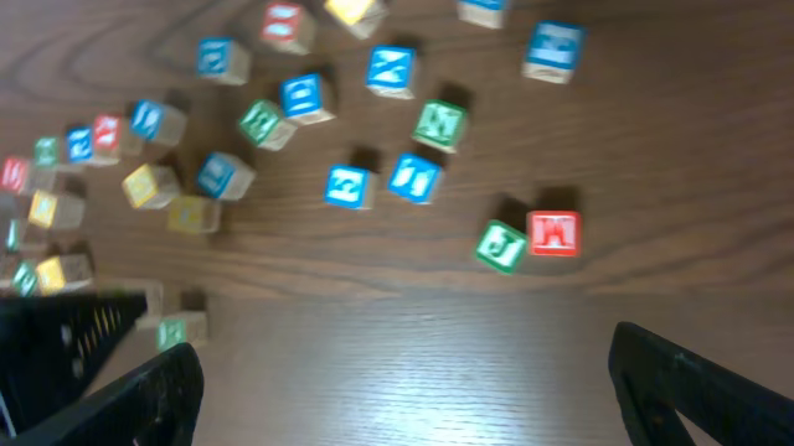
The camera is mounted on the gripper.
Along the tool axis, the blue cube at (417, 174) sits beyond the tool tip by 21.4cm.
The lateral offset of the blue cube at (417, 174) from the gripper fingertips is 1.7cm to the right.
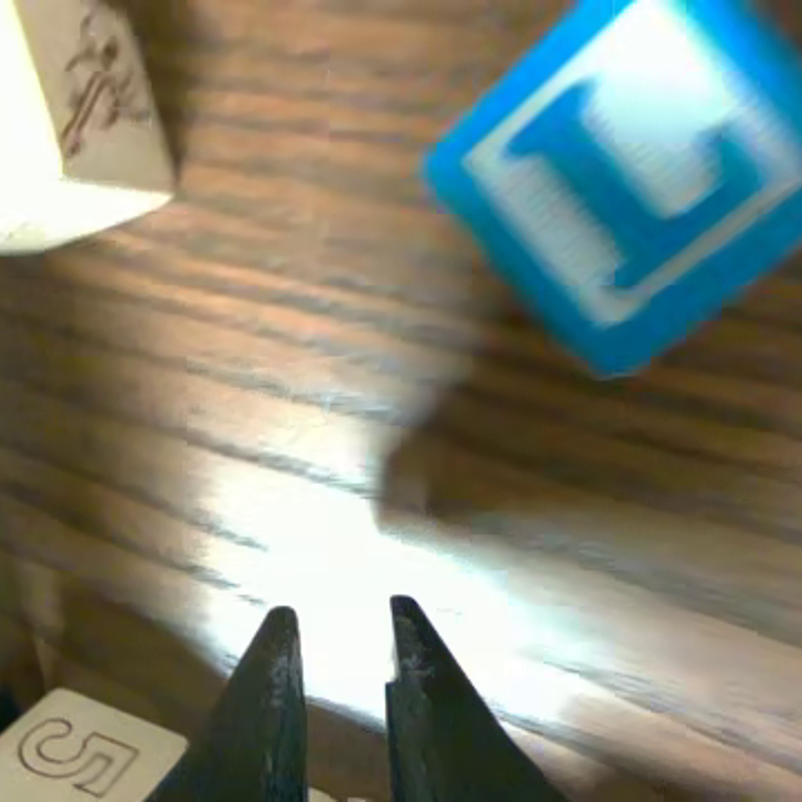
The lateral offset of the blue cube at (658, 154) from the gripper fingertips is 3.1cm to the right.
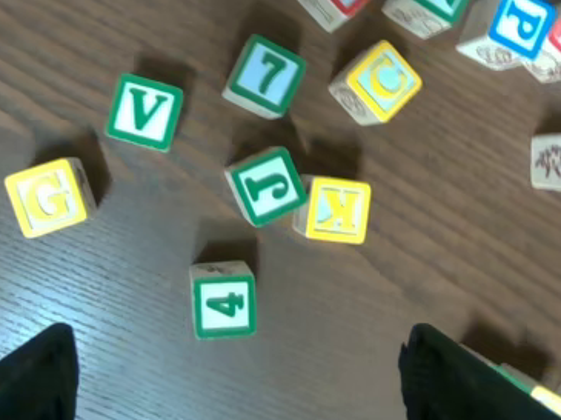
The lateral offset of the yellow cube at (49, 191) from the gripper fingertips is 8.5cm to the left.
